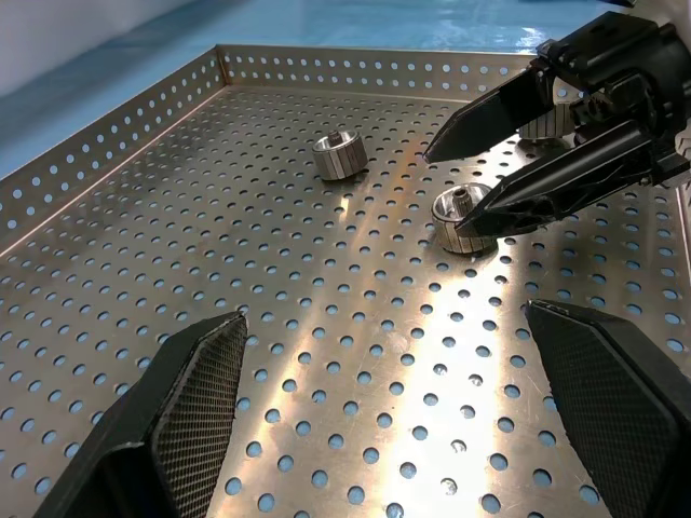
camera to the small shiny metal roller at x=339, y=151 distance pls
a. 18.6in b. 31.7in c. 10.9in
c.

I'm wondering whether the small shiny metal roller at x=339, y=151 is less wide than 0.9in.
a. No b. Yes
a.

